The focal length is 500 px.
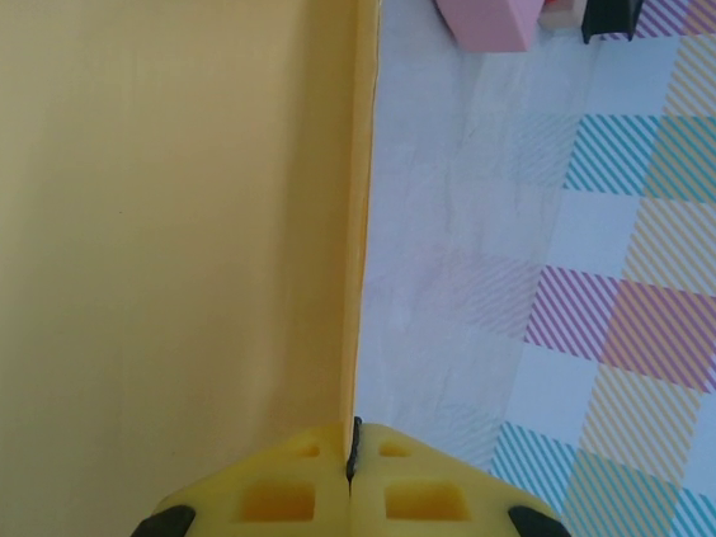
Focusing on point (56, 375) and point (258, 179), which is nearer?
point (56, 375)

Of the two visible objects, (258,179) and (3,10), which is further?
(258,179)

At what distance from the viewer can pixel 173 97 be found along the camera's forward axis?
0.140 m

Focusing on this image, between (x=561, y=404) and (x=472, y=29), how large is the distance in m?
0.394

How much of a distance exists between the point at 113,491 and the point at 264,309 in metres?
0.071

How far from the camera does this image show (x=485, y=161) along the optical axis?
1.229 ft

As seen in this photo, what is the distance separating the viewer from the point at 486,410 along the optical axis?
19.40 inches

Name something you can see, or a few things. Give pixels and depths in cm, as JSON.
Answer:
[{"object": "upright yellow panel", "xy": [145, 215], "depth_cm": 14.0}]

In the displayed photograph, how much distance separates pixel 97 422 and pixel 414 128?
0.219 m

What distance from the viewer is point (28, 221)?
0.121 m

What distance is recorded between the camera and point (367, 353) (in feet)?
0.963

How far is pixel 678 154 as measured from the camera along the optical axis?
19.86 inches

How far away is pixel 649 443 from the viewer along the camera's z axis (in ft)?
1.559

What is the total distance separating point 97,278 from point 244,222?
45mm

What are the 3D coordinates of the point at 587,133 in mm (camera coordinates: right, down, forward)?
(253, -148, 555)

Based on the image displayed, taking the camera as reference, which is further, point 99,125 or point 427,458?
point 99,125

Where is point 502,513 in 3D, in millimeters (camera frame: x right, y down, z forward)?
(18, 30, 61)

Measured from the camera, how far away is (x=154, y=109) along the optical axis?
13.7cm
